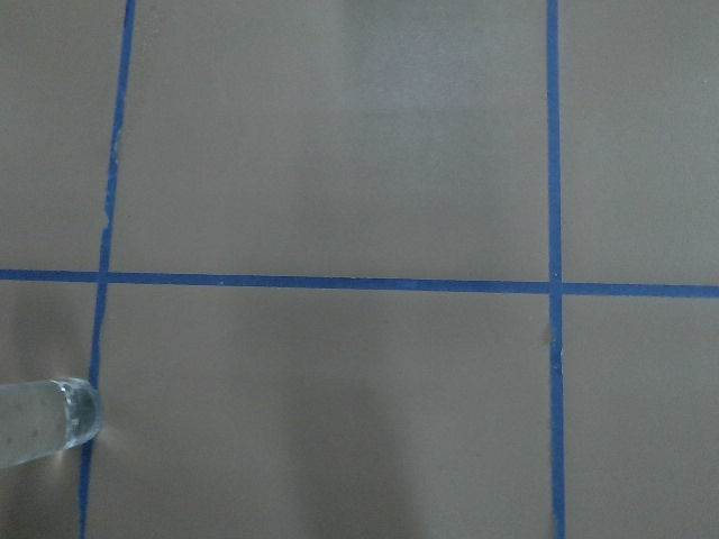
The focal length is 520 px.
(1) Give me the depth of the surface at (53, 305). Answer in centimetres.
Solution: Estimated at 47.8 cm.
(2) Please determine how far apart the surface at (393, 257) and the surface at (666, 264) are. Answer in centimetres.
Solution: roughly 22.7 cm
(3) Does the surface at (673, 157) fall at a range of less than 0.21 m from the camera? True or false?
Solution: False.
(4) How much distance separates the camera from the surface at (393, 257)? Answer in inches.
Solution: Roughly 17.9 in.
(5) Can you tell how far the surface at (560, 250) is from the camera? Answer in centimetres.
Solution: It's roughly 44.1 cm from the lens.
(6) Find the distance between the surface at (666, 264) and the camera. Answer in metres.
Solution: Somewhere near 0.432 m.
